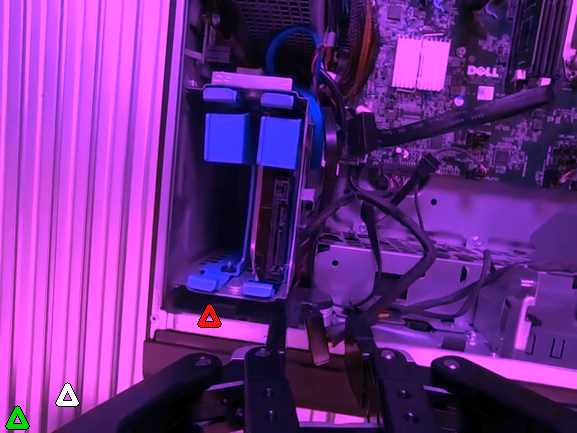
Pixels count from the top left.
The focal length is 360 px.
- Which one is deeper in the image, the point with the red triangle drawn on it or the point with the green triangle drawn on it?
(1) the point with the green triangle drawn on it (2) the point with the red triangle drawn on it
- 1
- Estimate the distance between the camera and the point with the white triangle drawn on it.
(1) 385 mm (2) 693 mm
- 1
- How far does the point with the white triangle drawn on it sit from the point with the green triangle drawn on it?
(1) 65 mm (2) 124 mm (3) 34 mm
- 1
